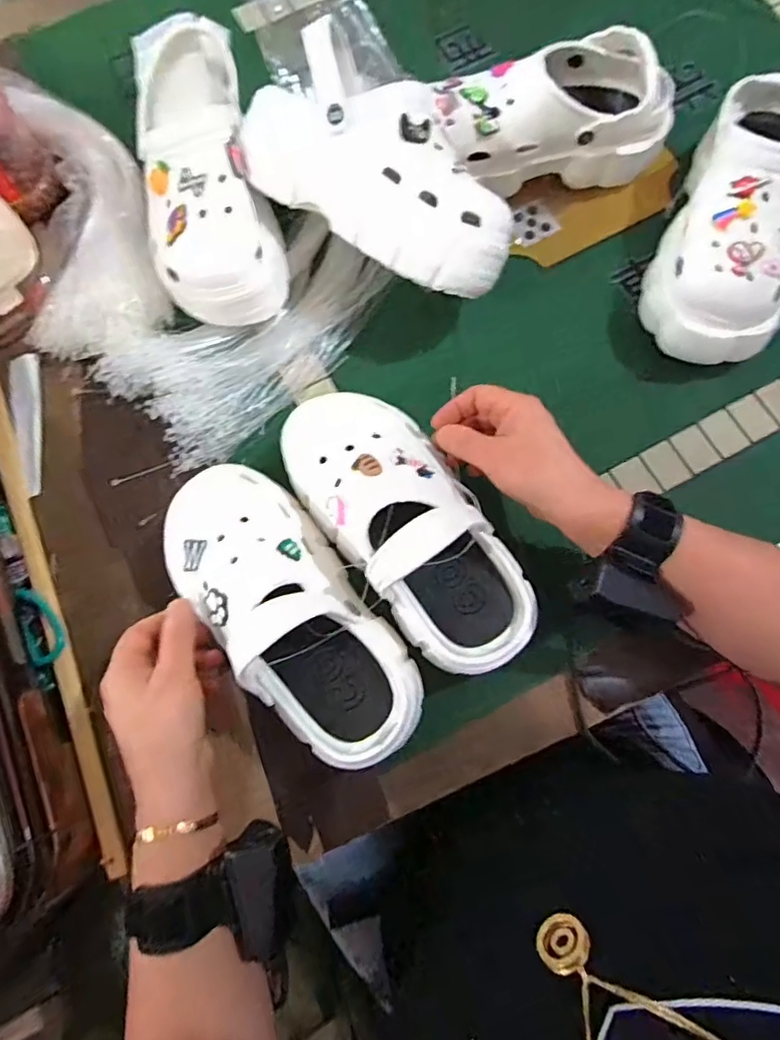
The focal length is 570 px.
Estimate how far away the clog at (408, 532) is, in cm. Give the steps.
Endpoints: (308, 400), (510, 662)
Actual span ~ 24.2 cm
Apparent span = sqrt((510 - 308)**2 + (662 - 400)**2) = 331 px
Distance from the camera = focal length * actual span / apparent span = 570 * 24.2 / 331 = 41.7 cm
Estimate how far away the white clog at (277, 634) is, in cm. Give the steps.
Endpoints: (188, 479), (394, 753)
Actual span ~ 23.9 cm
Apparent span = sqrt((394 - 188)**2 + (753 - 479)**2) = 343 px
Distance from the camera = focal length * actual span / apparent span = 570 * 23.9 / 343 = 39.7 cm
